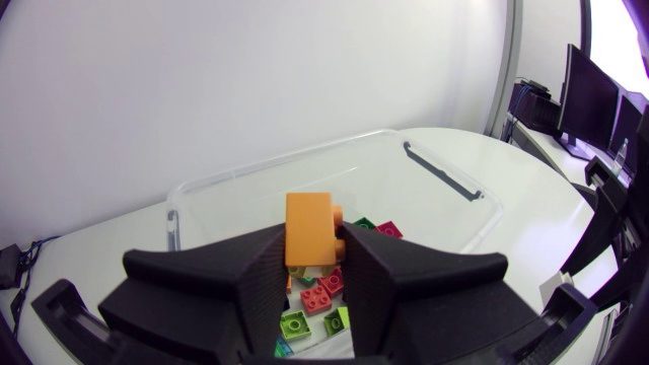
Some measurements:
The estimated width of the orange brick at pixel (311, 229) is 1.9 centimetres.
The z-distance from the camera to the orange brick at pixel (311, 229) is 8.8 centimetres.
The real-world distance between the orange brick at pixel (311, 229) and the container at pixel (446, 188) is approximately 21.1 centimetres.
